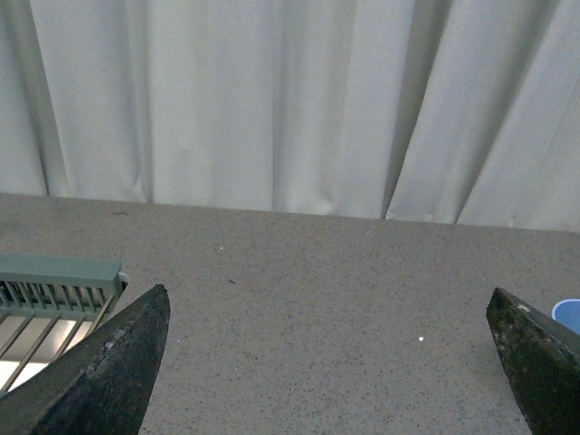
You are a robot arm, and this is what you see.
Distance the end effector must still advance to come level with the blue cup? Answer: 19 centimeters
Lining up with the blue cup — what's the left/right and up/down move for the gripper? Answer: 26 centimeters to the right, 18 centimeters down
